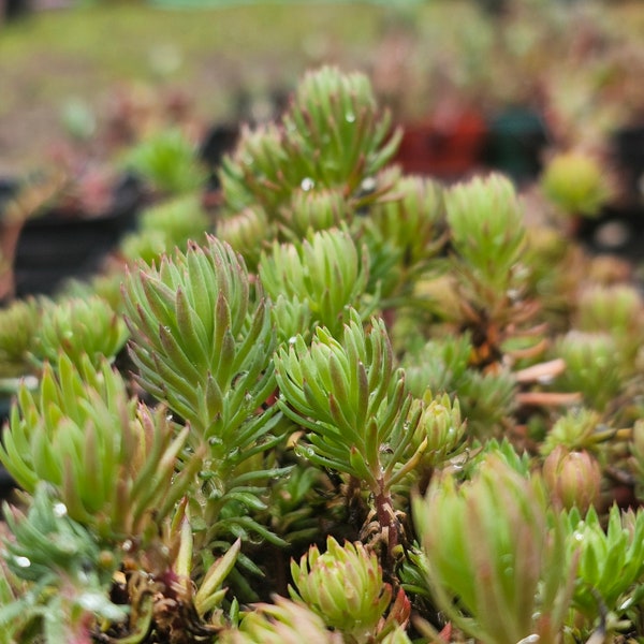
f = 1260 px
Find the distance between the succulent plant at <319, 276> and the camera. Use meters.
0.255m
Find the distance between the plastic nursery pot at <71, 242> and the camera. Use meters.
0.676m
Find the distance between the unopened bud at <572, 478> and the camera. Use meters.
0.245m
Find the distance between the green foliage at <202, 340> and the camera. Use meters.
0.230m
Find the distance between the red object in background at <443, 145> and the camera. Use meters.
0.937m
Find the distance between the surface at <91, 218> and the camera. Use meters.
0.678m
